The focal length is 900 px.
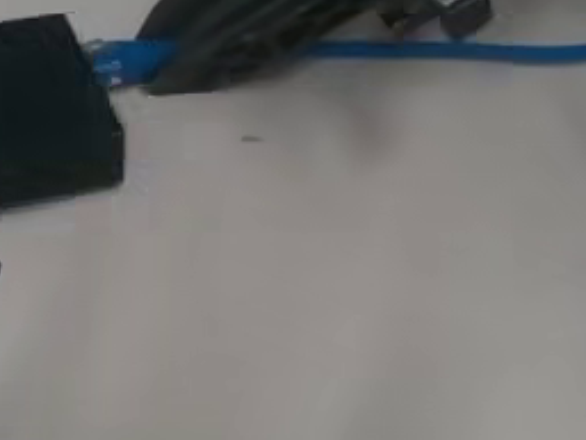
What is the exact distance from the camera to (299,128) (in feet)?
0.85

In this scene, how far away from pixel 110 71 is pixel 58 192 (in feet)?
0.14

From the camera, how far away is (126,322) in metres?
0.21

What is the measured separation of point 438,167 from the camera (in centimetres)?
25.8

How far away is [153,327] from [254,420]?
1.29 inches

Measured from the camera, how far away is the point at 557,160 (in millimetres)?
269

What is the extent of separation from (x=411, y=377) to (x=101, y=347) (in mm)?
72

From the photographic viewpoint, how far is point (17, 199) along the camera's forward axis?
0.23 m

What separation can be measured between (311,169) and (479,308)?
59 mm

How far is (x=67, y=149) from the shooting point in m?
0.23

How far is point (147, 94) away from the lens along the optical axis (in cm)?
26.0

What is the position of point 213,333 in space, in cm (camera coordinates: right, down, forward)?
(-1.9, 2.7, 21.1)

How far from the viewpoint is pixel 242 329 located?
0.701 ft

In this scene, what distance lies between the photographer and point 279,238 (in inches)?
9.19

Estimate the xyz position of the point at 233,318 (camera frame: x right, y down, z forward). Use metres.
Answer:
(-0.014, 0.023, 0.215)

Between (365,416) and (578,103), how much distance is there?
13.7cm

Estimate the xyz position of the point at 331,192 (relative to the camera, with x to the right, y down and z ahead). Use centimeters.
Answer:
(1.0, -0.7, 24.6)

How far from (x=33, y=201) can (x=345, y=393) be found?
3.67 inches
